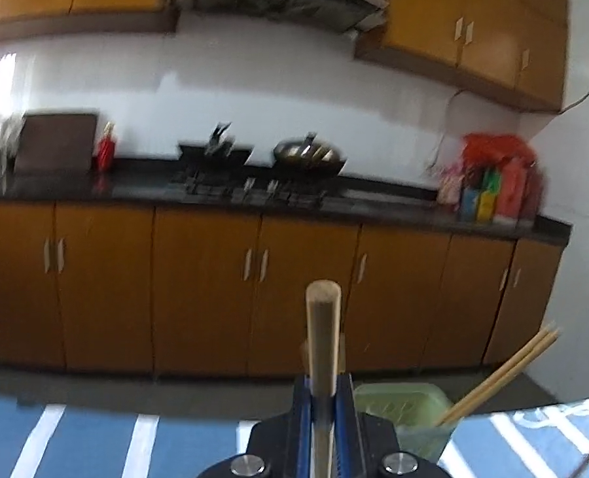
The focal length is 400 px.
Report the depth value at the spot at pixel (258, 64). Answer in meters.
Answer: approx. 1.80 m
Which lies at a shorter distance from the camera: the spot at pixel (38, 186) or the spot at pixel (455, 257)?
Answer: the spot at pixel (38, 186)
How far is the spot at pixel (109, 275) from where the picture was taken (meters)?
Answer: approx. 1.33 m
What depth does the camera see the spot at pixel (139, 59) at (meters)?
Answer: approx. 1.68 m
